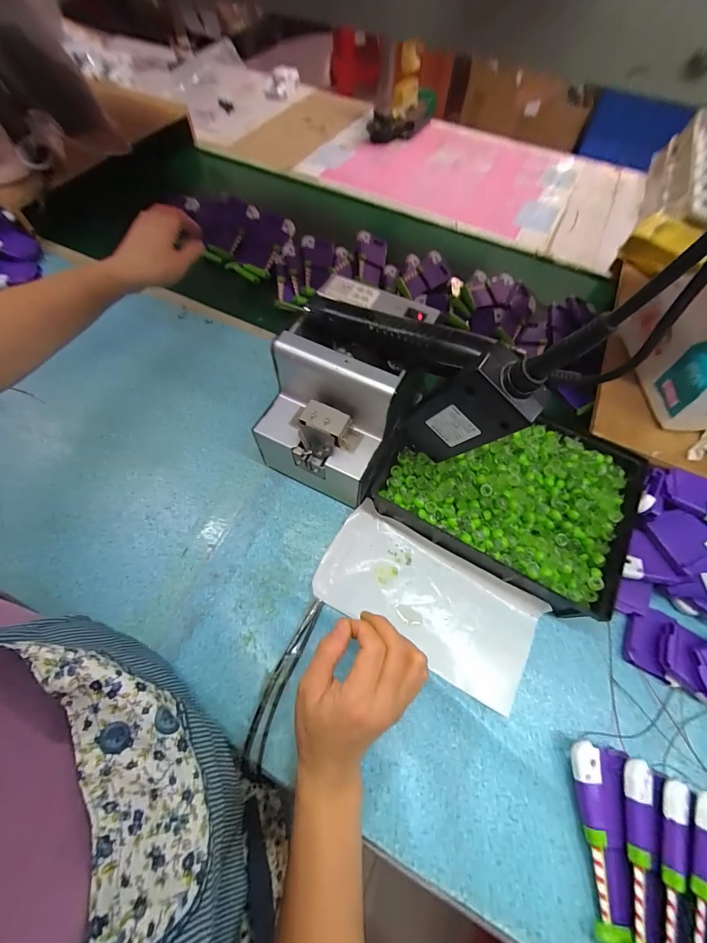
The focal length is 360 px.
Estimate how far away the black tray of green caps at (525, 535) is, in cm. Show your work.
Endpoints: (390, 454), (623, 565)
Real span ≈ 28.4 cm
Apparent span = √((623 − 390)² + (565 − 454)²) = 258 px
Distance = focal length × real span ÷ apparent span = 360 × 28.4 ÷ 258 = 39.6 cm
